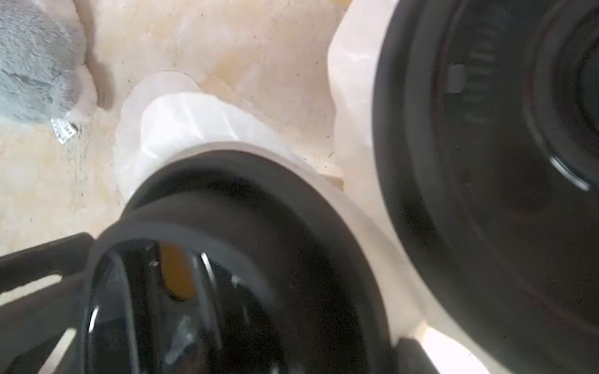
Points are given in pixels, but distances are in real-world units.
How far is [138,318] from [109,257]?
0.60 inches

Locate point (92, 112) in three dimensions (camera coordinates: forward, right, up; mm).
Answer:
(383, -186, 64)

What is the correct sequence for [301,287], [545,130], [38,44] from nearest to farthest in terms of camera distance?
1. [545,130]
2. [301,287]
3. [38,44]

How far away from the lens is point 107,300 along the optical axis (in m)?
0.11

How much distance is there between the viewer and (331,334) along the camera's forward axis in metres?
0.09

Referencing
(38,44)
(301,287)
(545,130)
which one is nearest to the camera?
(545,130)

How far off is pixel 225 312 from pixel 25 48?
0.36 meters

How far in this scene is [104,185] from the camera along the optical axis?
39.0 cm

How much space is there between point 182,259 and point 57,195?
1.282 feet

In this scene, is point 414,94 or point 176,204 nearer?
point 414,94

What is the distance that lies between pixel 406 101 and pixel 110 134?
14.43 inches

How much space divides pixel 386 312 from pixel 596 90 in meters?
0.05

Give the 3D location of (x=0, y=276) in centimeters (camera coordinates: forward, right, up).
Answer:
(14.9, -10.0, -2.7)

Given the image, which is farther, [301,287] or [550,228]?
[301,287]

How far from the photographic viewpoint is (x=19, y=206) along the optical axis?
461 millimetres

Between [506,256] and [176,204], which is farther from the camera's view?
[176,204]

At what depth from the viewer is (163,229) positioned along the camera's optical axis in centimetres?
9.4

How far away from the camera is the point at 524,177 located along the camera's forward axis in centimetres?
6.3

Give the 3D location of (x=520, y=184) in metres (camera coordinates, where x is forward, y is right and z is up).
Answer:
(0.063, 0.032, 0.001)

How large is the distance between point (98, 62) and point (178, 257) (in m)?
0.36

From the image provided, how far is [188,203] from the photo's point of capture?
0.312ft

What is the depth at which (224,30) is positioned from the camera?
32.2 centimetres

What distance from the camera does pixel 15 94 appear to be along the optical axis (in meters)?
0.36
